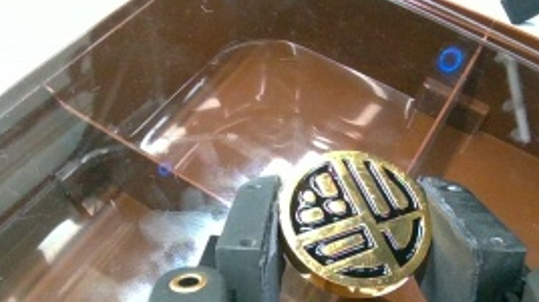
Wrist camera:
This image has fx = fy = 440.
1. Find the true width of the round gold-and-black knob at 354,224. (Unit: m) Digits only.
0.032
